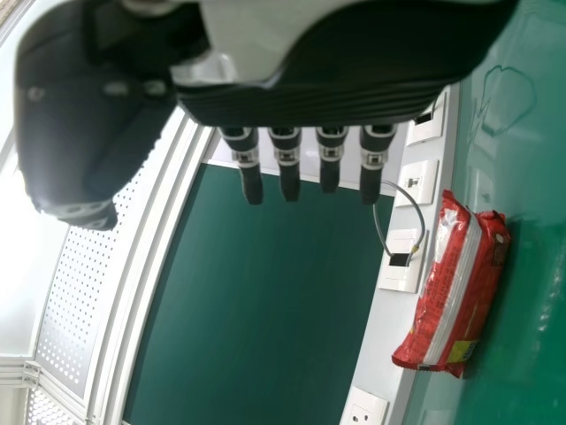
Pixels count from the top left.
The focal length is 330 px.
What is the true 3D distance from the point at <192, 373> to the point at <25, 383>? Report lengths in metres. Best guess: 0.599 m.
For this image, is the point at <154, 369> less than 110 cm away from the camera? yes
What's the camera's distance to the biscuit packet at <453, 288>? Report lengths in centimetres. The depth is 22.3 cm.
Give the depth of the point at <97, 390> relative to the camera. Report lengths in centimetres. The camera is 66.1 cm from the point at <97, 390>.
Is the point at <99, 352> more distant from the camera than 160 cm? no
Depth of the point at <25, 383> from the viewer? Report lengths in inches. Close to 26.8 in.
